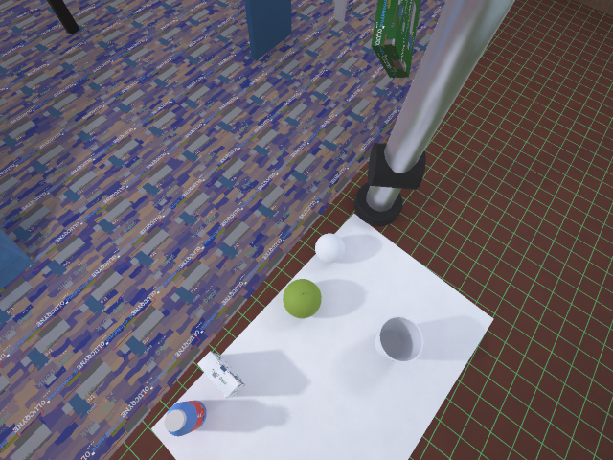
Estimate how far from the lens the point at (x=410, y=300) is.
Options: 37cm | 72cm
72cm
I'd like to know the distance between the point at (x=542, y=107) and the ball at (x=329, y=248).
Options: 83cm | 59cm
83cm
The ball at (x=329, y=248) and the box at (x=221, y=374): which of them is farther from the lens?
Options: the ball | the box
the ball
